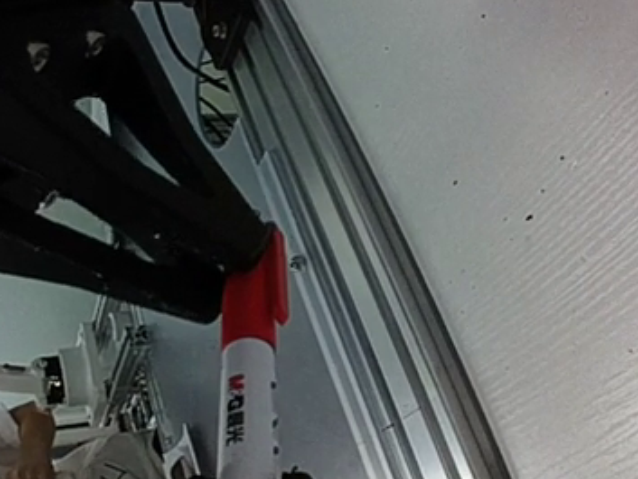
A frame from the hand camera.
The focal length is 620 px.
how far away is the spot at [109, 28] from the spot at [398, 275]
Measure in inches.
8.8
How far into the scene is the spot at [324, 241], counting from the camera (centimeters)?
38.6
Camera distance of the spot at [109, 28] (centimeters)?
14.1
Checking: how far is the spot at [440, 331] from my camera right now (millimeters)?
311
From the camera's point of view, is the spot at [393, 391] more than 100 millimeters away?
yes
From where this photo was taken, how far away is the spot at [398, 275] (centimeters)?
33.1
